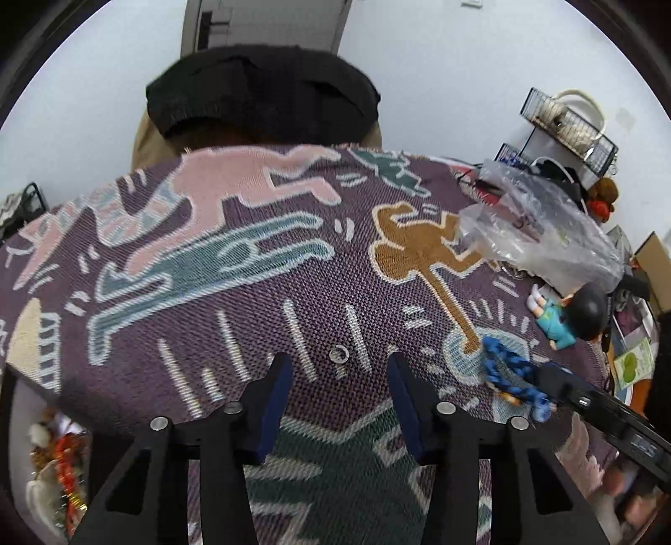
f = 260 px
Tell me how much more distant the spot at pixel (492, 151) is than the spot at pixel (135, 164). Answer in centimeters.
Around 32 cm

Depth of the spot at pixel (273, 191) from the viewer in centimeters?
Around 26 cm

Could you tell me how far apart the spot at pixel (135, 164) and the spot at pixel (492, 151) really are in centimeters?
Around 96 cm

What's the depth to the spot at pixel (345, 264) in centimeters?
Around 22 cm

Is it the spot at pixel (220, 315) or the spot at pixel (218, 397) that's farther from the camera?
The spot at pixel (220, 315)

